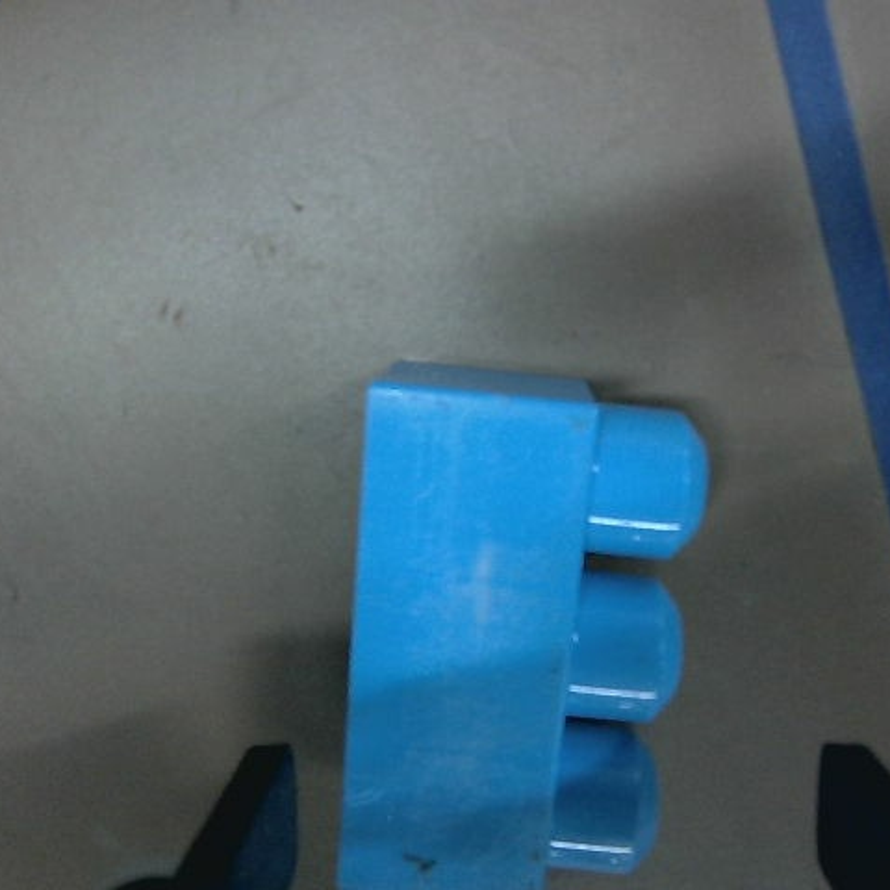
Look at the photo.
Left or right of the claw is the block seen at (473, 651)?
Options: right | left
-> left
